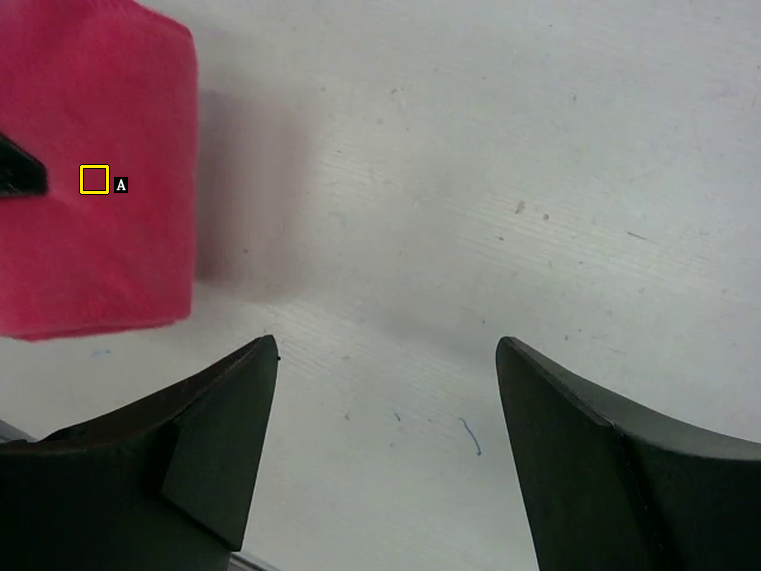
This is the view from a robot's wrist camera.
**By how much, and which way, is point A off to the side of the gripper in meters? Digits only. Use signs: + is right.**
-0.125

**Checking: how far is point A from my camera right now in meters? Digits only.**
0.198

